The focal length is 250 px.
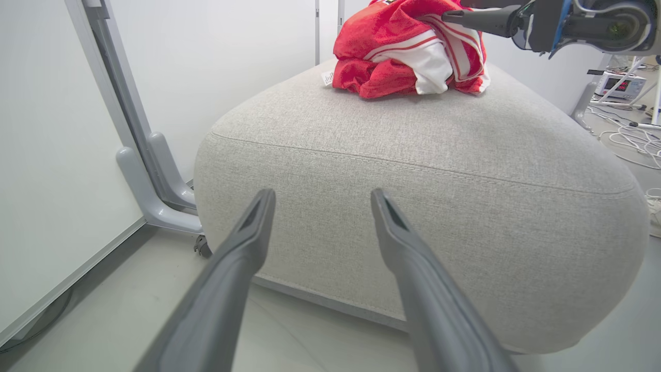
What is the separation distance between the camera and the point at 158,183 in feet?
1.941

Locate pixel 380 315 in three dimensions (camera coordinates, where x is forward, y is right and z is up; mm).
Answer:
(360, 72, -198)

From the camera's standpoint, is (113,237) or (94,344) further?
(113,237)

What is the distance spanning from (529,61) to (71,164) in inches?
62.37

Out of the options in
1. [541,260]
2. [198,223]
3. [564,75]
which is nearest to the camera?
[541,260]

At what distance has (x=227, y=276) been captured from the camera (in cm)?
6.9

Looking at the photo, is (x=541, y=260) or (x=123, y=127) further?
(x=123, y=127)

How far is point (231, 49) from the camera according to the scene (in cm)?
74.5

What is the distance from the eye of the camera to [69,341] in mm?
403

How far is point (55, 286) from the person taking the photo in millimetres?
406

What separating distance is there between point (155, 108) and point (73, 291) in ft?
1.358

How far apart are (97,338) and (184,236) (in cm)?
24.9

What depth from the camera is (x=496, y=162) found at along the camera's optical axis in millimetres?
243

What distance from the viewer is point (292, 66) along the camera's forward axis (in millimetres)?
1149

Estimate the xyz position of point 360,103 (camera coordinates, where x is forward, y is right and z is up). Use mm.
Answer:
(338, 41, 100)

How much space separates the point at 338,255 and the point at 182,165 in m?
0.538

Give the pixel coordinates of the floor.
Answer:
[103,310]

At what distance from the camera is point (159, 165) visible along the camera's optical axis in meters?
0.575
